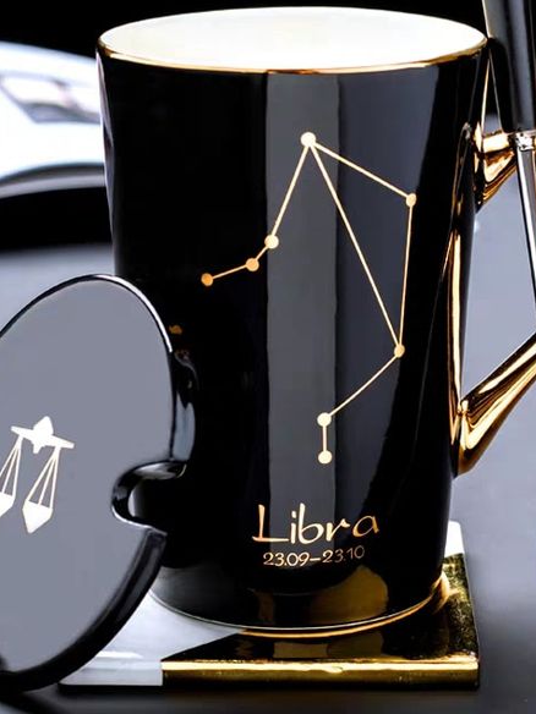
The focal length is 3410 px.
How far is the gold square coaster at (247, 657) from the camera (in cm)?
73.9
